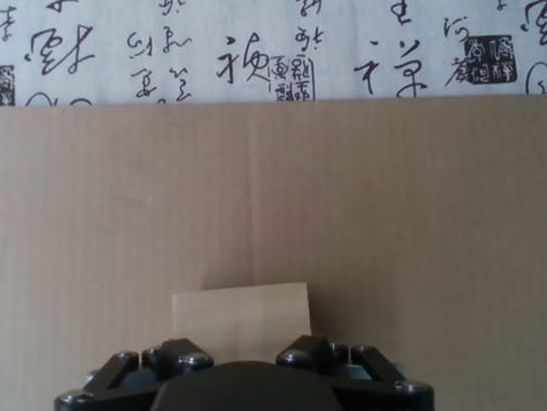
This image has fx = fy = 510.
Could you estimate how far the point at column 410, row 320 is from the camera? Answer in mm.
295
please estimate depth for the point at column 165, row 301
Answer in mm.
293
What's the 3D distance the point at column 410, row 320 to the point at column 375, row 282? Answer in mm.
28
How far back from the lens is the point at column 482, row 285? Answer in mm.
298
distance from camera to the point at column 250, row 89? Answer in mm.
315
Kindly provide the distance between the point at column 482, row 285 and the point at column 250, row 89. Answer in mm.
178
camera to the point at column 375, row 282 distance pls
Answer in mm.
297
Tell me the distance between the point at column 62, row 110 and the point at column 251, row 159. Answer in mm.
117
